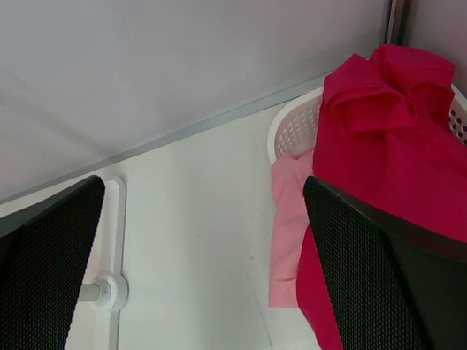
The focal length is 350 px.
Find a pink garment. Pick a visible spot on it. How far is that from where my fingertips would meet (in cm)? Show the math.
Where the fingertips would meet: at (204, 179), depth ≈ 14.9 cm
Pink garment: at (290, 171), depth ≈ 40.8 cm
Ahead = object depth - fingertip depth = 40.8 - 14.9 = 25.9 cm
Right of the fingertips ≈ 9.9 cm
Down from the fingertips ≈ 1.9 cm
Distance = √(ahead² + right² + down²) = √(25.9² + 9.9² + 1.9²) = 27.8 cm
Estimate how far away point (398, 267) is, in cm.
7.7
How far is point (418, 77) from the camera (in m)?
0.395
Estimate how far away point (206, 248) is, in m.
0.523
